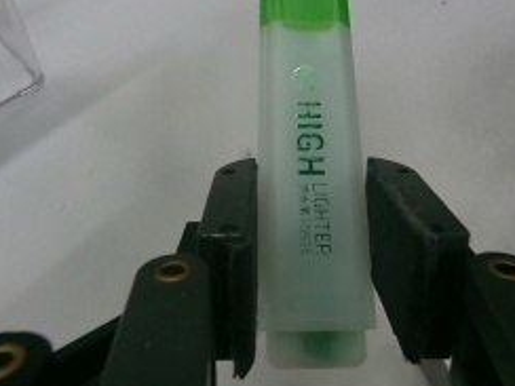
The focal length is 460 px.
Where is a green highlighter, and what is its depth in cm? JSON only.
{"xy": [315, 292], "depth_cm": 8.2}
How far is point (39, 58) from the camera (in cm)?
19.8
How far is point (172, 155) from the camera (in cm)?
18.0
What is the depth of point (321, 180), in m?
0.087
